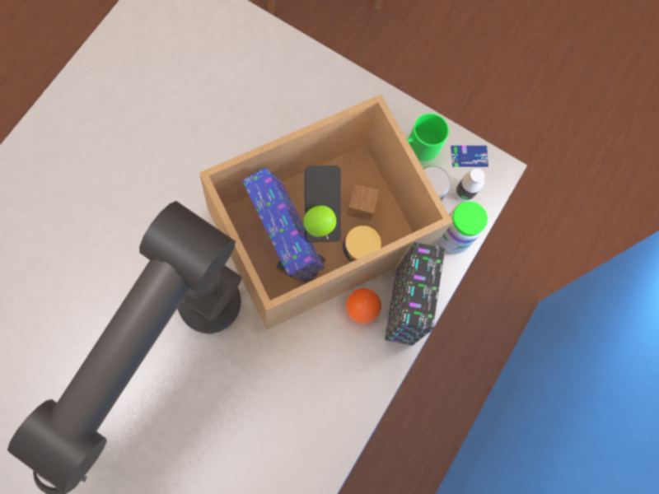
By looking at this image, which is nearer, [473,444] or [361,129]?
[361,129]

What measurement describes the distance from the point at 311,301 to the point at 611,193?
147.1 centimetres

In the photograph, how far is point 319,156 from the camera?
168.5 centimetres

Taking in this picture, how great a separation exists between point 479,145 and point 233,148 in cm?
56.5

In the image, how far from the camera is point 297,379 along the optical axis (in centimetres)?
160.8

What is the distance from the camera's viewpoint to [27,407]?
1.551m

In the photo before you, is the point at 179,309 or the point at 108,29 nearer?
the point at 179,309

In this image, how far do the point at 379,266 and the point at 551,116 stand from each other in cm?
138.6

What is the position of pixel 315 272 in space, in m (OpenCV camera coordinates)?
(-0.030, 0.053, 1.617)

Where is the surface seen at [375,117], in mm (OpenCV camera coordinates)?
(96, -272, 1611)

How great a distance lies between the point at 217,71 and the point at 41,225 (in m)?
0.526

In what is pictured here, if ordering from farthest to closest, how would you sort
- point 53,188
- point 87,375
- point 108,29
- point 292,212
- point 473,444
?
point 473,444
point 108,29
point 53,188
point 292,212
point 87,375

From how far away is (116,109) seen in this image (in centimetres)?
173.9

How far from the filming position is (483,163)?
1773 mm

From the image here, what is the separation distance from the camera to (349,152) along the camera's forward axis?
1752mm

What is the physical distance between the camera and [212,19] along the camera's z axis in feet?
5.968

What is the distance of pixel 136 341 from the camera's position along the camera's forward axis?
1175 millimetres

